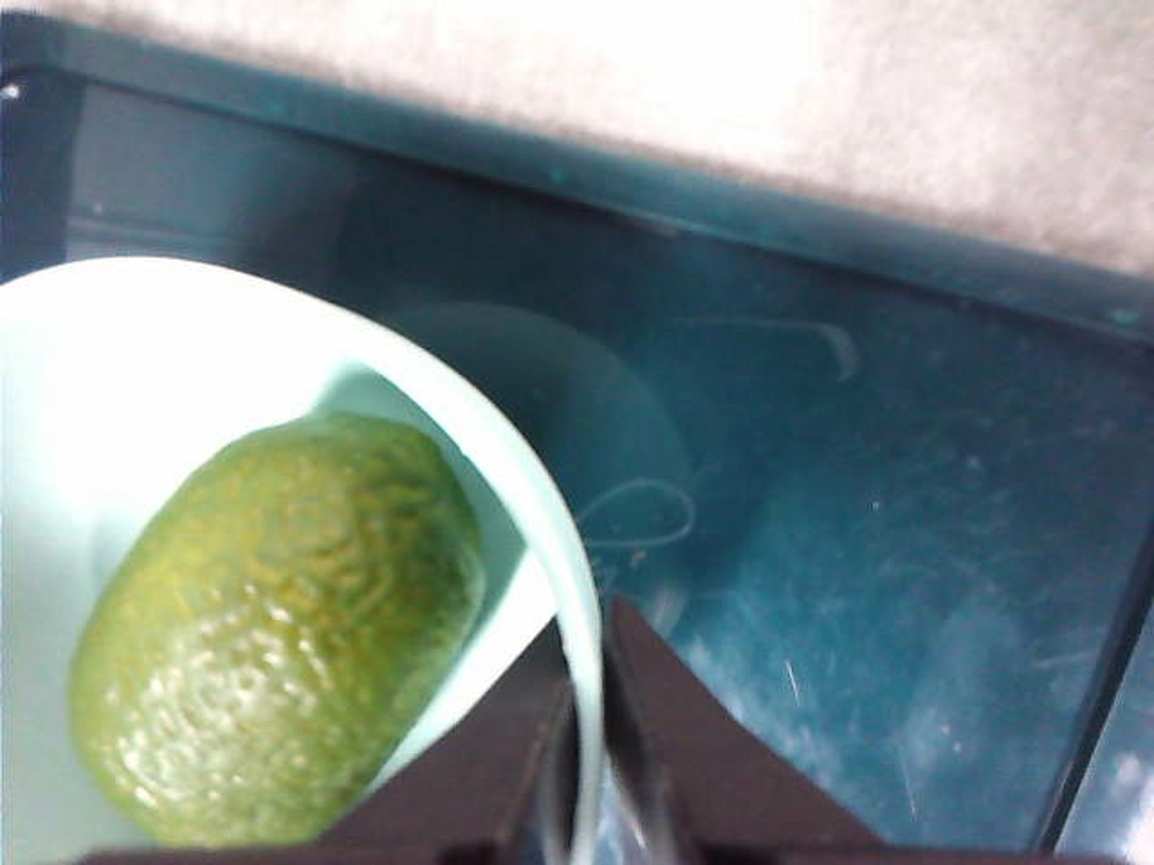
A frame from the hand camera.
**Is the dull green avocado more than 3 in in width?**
No.

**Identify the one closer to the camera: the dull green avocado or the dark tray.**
dull green avocado

